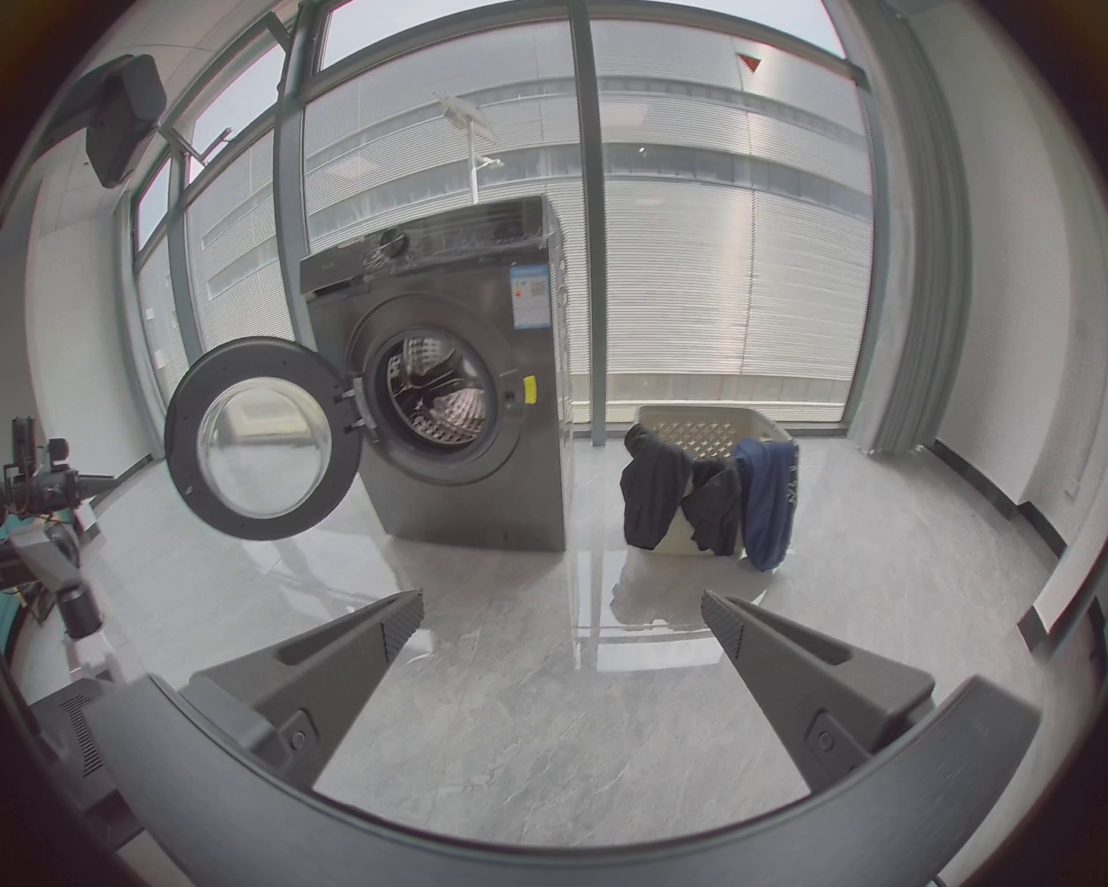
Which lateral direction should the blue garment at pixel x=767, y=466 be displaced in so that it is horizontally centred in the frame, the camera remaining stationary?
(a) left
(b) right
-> (a) left
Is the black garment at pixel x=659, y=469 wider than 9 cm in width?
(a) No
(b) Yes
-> (b) Yes
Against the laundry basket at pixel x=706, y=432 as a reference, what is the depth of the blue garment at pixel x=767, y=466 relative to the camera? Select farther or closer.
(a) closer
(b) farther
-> (a) closer
